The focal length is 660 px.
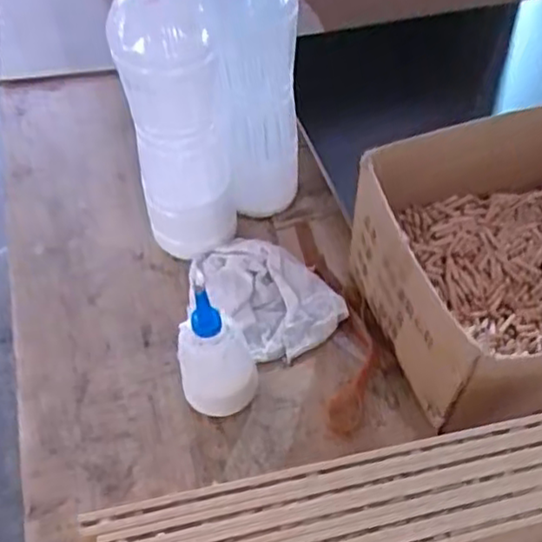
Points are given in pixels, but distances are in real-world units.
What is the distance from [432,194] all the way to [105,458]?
40.9 centimetres

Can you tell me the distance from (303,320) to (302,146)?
0.884 ft

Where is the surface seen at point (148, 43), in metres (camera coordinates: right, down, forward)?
(-0.103, -0.192, 0.618)

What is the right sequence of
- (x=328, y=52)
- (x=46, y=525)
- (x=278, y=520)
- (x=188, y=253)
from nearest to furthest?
(x=278, y=520), (x=46, y=525), (x=188, y=253), (x=328, y=52)

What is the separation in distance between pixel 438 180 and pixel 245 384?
0.28 metres

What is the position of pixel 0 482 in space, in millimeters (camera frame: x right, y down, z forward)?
(-572, 452, 1430)

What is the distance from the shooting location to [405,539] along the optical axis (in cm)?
40.5

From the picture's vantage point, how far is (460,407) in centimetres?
52.9

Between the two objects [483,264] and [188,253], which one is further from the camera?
[188,253]

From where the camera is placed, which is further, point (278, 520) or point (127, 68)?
point (127, 68)

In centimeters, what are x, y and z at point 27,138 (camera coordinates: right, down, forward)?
(-28.8, -15.4, 86.1)

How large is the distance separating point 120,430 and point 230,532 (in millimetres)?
229

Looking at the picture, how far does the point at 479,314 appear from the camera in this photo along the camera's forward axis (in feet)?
2.02

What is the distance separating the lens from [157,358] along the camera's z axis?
655 millimetres

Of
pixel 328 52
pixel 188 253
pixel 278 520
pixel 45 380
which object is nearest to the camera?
pixel 278 520

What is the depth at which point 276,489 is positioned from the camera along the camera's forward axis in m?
0.43

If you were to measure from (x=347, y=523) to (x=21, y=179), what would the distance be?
60.0 centimetres

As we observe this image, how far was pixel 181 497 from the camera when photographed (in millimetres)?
427

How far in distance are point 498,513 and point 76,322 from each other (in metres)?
0.45

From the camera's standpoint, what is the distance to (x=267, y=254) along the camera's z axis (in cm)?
69.3

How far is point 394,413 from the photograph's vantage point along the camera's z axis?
0.61 m

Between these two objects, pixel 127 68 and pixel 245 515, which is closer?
pixel 245 515

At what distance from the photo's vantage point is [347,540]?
1.334 feet
